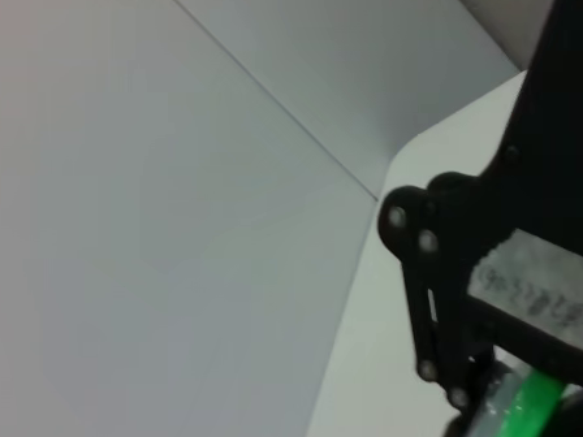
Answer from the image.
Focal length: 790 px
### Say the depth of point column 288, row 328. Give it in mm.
590 millimetres

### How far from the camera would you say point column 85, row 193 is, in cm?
50 centimetres

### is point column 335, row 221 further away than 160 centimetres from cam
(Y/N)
N

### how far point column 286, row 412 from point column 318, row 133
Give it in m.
0.23 metres

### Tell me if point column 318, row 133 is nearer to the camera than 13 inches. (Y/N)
N

